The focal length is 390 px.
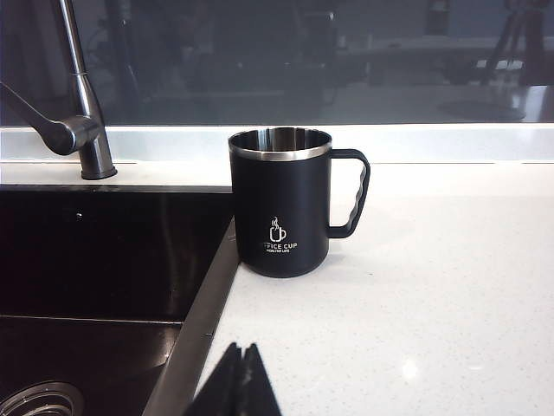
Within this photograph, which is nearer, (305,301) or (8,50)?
(305,301)

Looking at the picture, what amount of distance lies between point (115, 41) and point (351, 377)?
562mm

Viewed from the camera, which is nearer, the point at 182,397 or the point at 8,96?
the point at 182,397

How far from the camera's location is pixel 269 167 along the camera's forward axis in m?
0.27

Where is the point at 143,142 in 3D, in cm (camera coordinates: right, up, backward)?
(-21.8, 10.1, -62.1)

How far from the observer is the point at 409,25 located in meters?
0.55

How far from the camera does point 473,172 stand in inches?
21.81

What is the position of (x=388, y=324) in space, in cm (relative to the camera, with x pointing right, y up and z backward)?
(7.4, -8.2, -27.6)

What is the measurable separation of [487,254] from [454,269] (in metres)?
0.04

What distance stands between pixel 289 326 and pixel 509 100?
1.663ft

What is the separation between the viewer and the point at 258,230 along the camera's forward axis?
0.950 ft

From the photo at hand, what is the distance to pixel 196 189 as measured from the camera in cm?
50.7

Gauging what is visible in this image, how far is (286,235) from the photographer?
28.9 centimetres

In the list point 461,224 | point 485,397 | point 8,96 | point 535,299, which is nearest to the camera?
point 485,397

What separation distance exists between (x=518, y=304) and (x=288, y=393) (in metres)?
0.18

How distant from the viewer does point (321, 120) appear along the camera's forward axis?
60.9cm

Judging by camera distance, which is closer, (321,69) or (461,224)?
(461,224)

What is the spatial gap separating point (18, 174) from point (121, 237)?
232mm

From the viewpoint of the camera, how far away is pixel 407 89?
583 millimetres

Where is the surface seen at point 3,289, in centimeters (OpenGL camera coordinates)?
(-30.7, -9.2, -43.5)

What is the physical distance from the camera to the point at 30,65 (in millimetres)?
590

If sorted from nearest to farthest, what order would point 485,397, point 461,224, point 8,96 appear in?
point 485,397, point 461,224, point 8,96

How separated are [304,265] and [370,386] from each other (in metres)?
0.10
